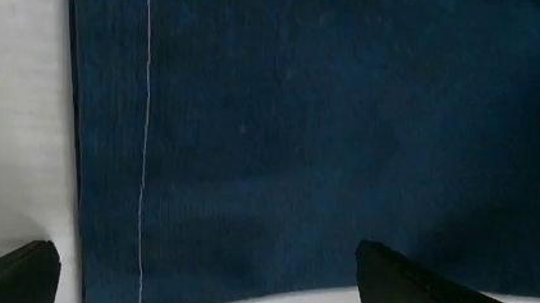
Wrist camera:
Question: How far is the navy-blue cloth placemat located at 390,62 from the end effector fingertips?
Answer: 0.095 m

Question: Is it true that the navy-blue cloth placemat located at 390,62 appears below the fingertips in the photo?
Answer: no

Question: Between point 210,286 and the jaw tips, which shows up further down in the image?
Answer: point 210,286

